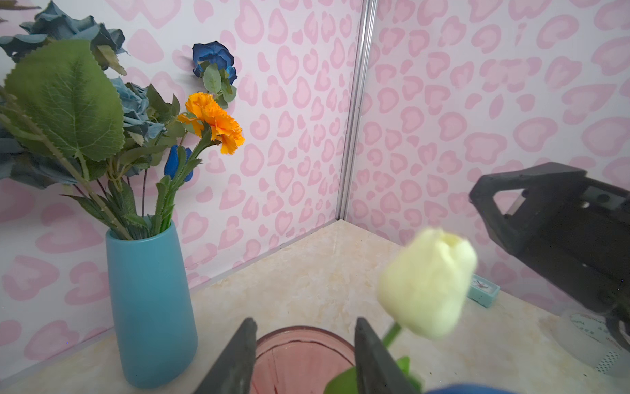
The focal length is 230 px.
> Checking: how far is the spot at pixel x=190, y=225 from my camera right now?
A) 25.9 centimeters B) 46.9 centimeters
B) 46.9 centimeters
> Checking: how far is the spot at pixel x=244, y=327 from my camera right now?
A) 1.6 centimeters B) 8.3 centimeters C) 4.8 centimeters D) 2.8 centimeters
B) 8.3 centimeters
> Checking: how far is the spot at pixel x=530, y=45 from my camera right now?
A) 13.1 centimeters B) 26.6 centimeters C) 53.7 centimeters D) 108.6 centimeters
C) 53.7 centimeters
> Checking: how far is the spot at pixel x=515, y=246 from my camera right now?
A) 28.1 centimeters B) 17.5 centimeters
B) 17.5 centimeters
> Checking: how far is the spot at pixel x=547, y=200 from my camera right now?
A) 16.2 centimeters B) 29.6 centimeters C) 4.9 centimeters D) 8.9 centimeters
A) 16.2 centimeters
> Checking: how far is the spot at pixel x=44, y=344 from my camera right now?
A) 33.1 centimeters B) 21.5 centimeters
A) 33.1 centimeters
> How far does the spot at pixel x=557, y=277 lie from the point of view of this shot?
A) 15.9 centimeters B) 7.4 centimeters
A) 15.9 centimeters
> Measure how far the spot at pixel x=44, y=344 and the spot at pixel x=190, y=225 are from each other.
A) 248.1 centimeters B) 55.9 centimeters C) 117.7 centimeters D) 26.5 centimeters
D) 26.5 centimeters
